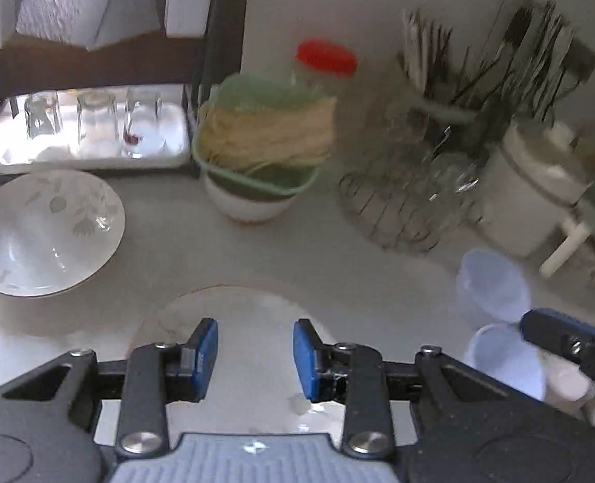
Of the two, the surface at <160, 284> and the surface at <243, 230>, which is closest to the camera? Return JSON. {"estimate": "surface at <160, 284>"}
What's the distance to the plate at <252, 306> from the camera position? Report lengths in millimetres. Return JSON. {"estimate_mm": 335}
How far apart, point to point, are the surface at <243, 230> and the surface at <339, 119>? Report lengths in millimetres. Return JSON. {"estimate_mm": 196}
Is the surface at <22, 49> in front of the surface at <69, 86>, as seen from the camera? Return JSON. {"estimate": true}
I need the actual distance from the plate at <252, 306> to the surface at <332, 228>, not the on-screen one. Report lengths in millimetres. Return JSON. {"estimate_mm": 191}
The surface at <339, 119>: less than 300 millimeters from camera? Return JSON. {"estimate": false}
